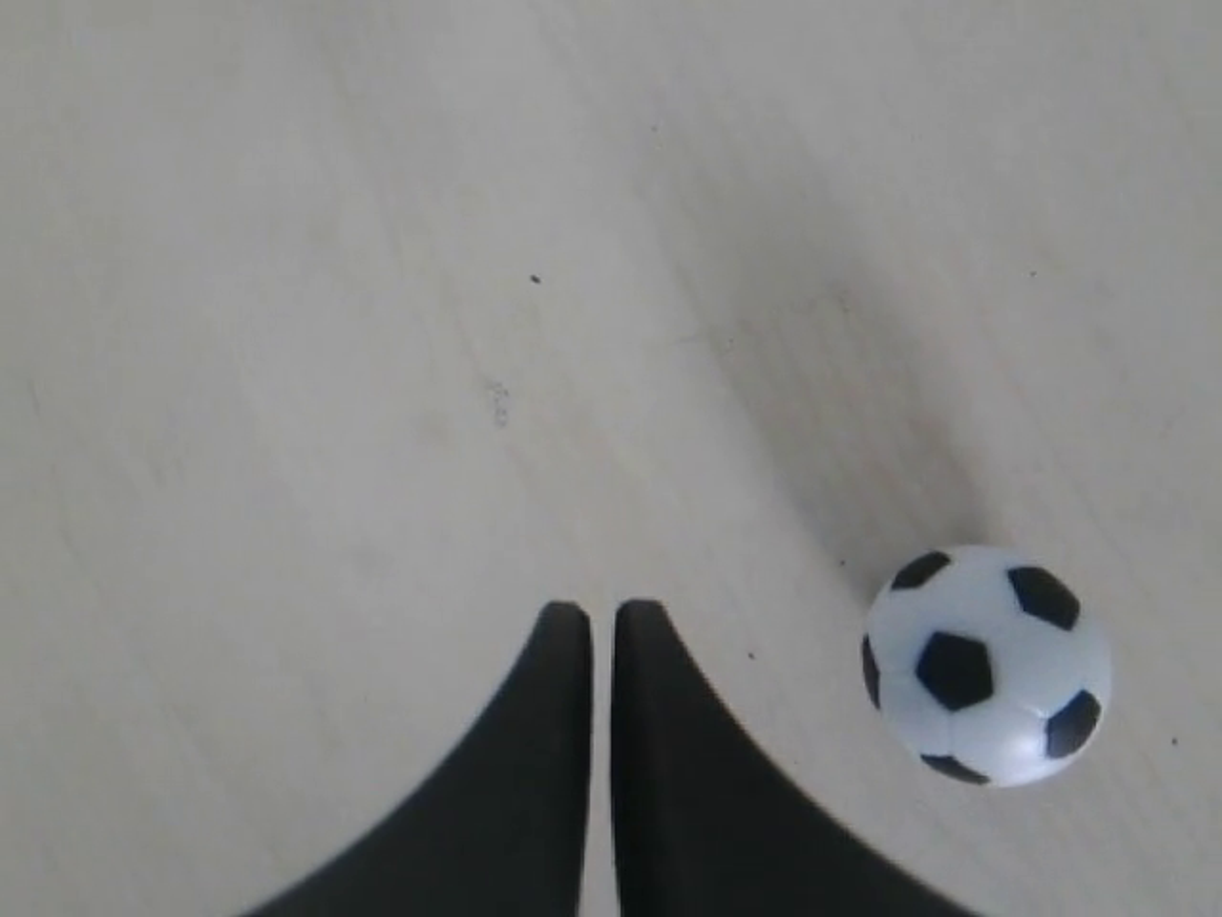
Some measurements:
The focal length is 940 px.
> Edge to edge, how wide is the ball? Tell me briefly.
3.2 centimetres wide.
